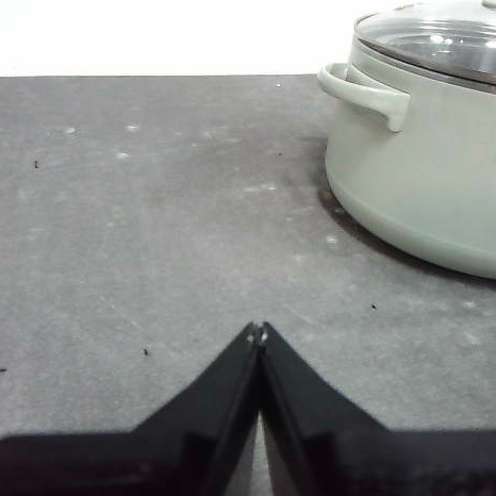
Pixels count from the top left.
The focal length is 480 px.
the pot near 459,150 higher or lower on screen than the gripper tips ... higher
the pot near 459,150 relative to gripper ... 12cm to the right, 2cm up and 17cm forward
